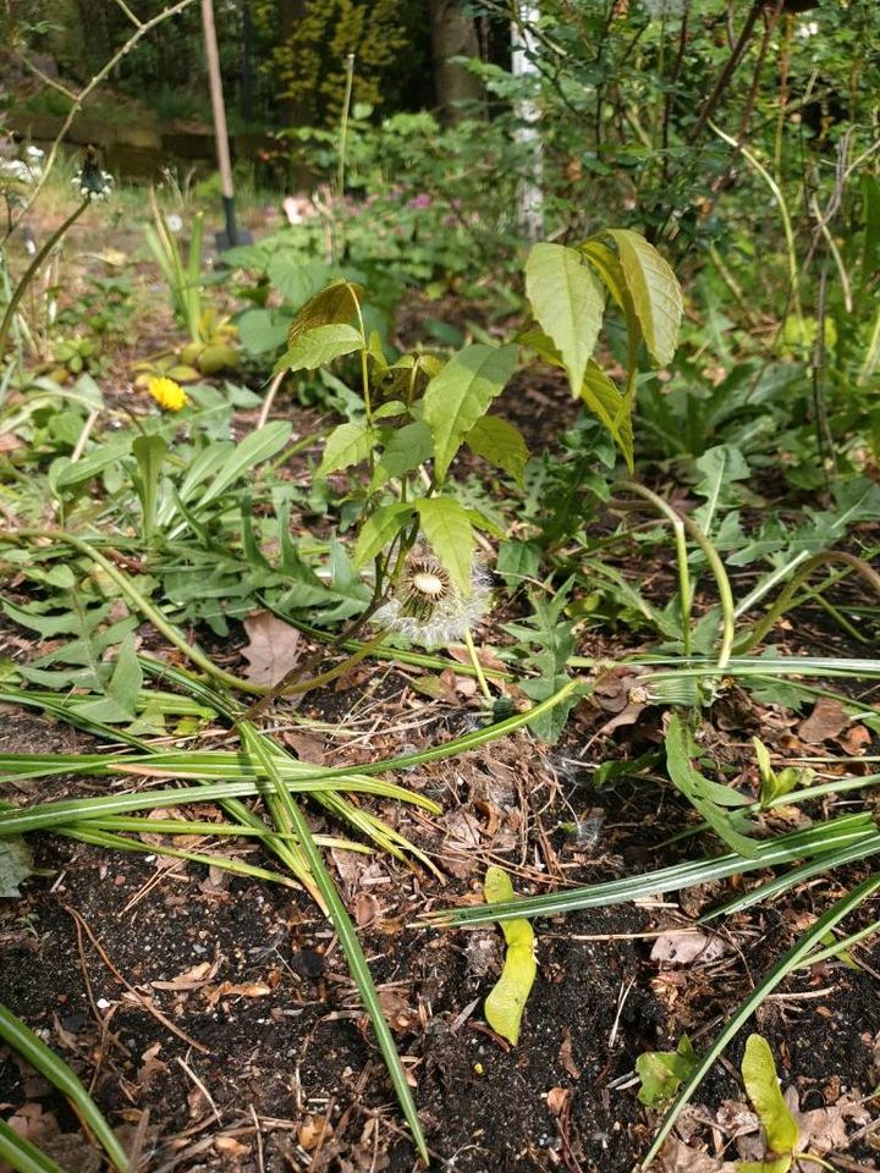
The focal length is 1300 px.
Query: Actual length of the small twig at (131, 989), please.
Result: 5.3 cm.
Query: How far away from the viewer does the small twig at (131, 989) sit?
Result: 34.1 cm.
